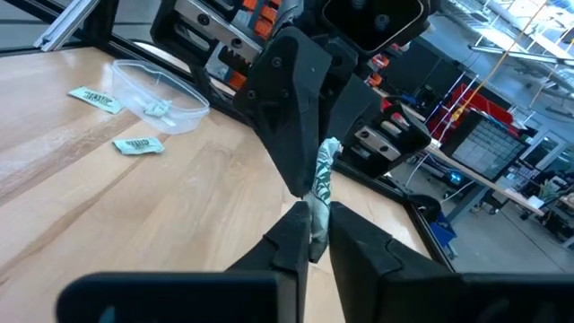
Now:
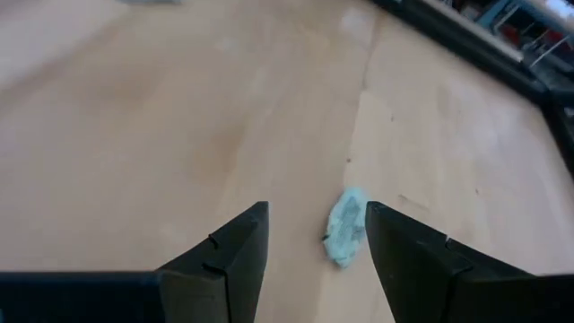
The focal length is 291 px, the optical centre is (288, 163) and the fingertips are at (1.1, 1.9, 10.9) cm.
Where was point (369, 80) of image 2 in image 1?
[286, 197]
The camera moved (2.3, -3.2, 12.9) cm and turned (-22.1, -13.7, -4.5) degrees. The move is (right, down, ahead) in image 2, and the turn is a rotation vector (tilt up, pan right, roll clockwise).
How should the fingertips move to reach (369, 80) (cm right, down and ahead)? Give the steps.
In image 1: (286, 197)
Lens distortion: small
Without the rotation = (286, 197) rotated by (22.1, 13.7, 4.5) degrees = (360, 84)
Shift in x = 360 − 369 = -9 px, too small to triangulate
Estimated depth ≈ 29.4 cm
Right of the camera = (x − centre x) × depth / focal length = (369 − 288) × 29.4 / 291 = 8.2 cm
Down from the camera = (y − centre y) × depth / focal length = (80 − 163) × 29.4 / 291 = -8.4 cm
From the fingertips = (right, down, depth) − fingertips = (8.2, -8.4, 29.4) − (1.1, 1.9, 10.9) = (7.1, -10.3, 18.5) cm
Would closing now pinch that exact spot? no
